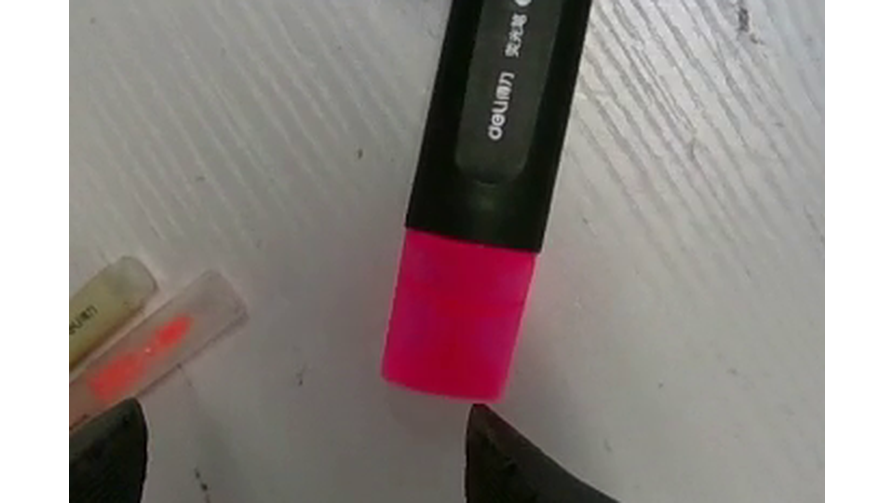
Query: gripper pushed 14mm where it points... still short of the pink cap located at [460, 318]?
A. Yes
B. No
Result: A
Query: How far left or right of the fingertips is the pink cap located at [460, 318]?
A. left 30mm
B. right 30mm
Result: B
